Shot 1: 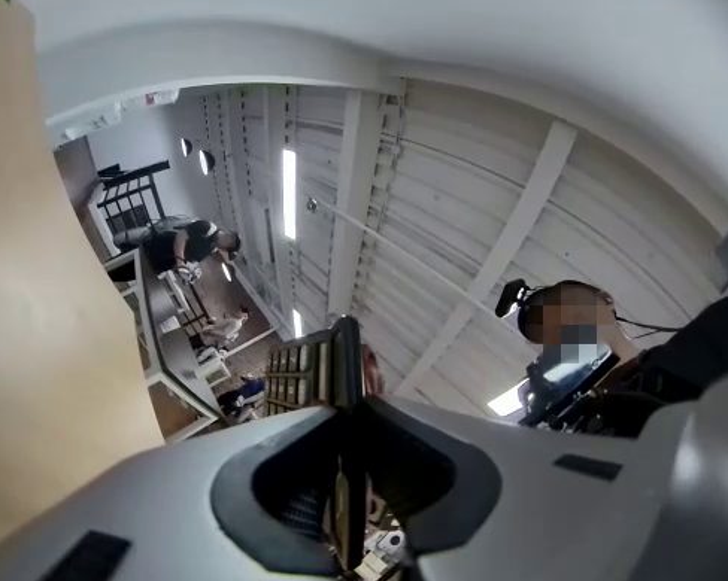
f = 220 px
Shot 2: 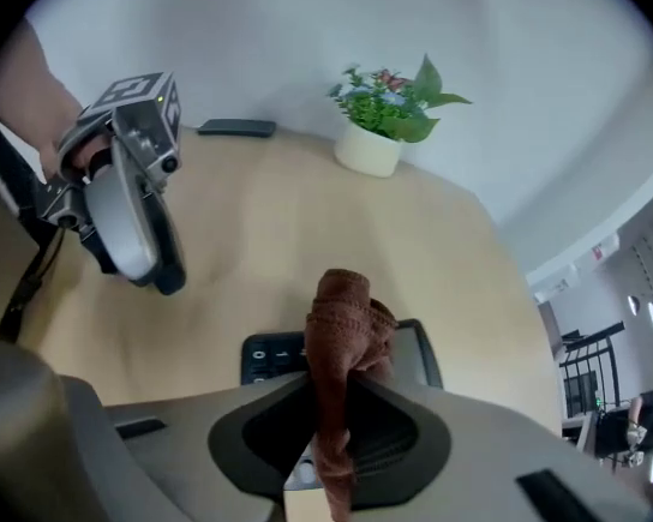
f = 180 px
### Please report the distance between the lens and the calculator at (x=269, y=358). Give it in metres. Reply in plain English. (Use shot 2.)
0.11 m from the camera.

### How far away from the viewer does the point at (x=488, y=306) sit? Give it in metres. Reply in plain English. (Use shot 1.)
2.02 m.

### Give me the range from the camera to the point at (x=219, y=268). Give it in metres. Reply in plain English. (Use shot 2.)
Its depth is about 0.16 m.

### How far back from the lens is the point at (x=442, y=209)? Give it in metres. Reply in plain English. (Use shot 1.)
Looks like 2.01 m.

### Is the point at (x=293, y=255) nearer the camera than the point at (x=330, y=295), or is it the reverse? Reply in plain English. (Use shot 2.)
The point at (x=330, y=295), by the look of it.

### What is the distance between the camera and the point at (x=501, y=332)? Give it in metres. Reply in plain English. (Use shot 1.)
Depth: 2.03 m.

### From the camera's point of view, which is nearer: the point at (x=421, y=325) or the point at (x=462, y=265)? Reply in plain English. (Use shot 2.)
The point at (x=421, y=325), by the look of it.

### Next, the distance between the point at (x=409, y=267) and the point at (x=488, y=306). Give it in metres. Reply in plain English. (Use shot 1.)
Just about 0.98 m.

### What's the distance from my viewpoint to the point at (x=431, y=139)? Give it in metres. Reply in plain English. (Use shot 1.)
Around 1.73 m.

